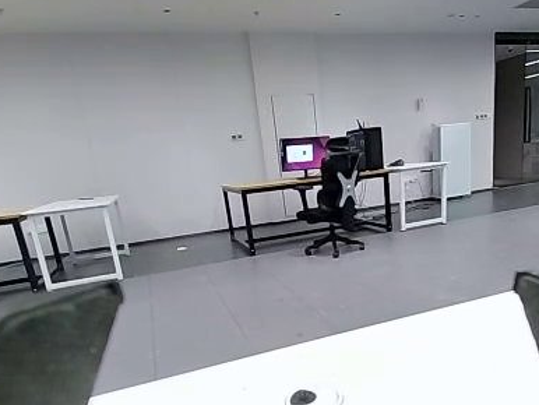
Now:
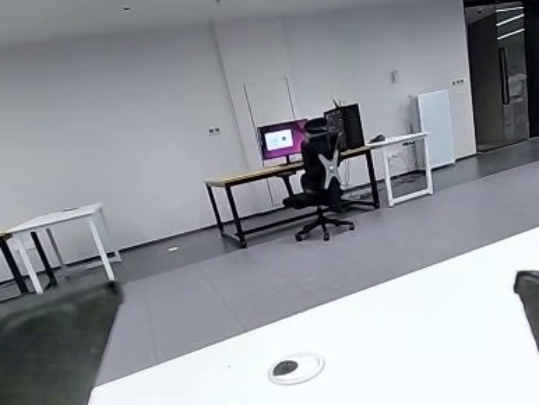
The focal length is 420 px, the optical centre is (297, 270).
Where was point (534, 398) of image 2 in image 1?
out of view
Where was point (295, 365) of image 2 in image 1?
[313, 396]
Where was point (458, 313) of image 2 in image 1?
[482, 361]
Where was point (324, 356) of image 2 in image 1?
[343, 391]
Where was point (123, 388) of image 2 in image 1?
[136, 399]
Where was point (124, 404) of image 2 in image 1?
out of view
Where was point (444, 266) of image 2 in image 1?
[467, 307]
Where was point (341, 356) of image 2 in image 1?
[361, 393]
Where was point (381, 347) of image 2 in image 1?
[402, 387]
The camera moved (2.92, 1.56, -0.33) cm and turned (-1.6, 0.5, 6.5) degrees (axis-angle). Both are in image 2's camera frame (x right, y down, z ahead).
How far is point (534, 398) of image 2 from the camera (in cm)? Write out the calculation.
Match in image 1: out of view, so can't triangulate
Depth by eye ≈ 33.8 cm
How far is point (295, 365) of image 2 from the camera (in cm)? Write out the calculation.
Match in image 1: (313, 396)
Lens distortion: small
With the camera's turn undone = (313, 396) rotated by (1.6, -0.5, -6.5) degrees = (323, 381)
Disparity in x = 323 − 295 = 28 px
Pixels from centre = 323 − 297 = 26 px
Depth = (focal length × move right − pixels from centre × move ahead) ÷ disparity = (420 × 2.92 − 26 × (-0.33)) ÷ 28 = (1226.4 − (-8.58)) ÷ 28 = 1234.98 ÷ 28 = 44.1 cm
